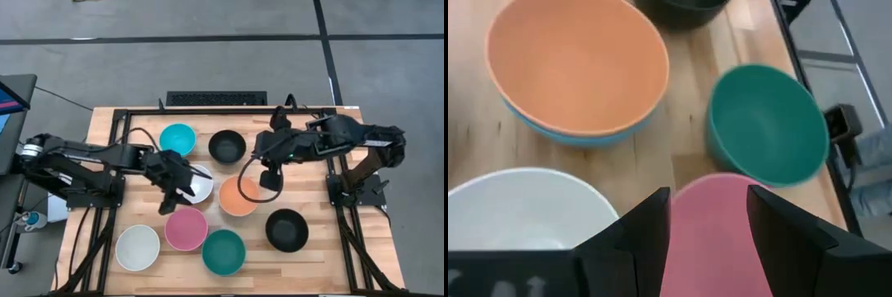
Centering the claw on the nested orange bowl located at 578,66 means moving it 5 inches to the left and 2 inches up.
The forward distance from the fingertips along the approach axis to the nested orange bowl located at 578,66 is 8 inches.
